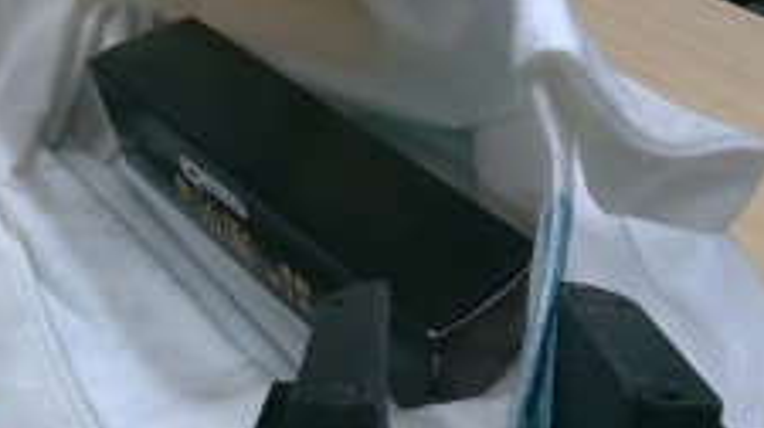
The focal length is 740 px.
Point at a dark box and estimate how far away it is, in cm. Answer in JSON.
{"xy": [324, 208], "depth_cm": 22.9}
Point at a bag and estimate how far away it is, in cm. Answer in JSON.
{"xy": [117, 341], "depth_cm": 23.9}
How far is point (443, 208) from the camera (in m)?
0.230
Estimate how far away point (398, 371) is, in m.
0.221
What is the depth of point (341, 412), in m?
0.074
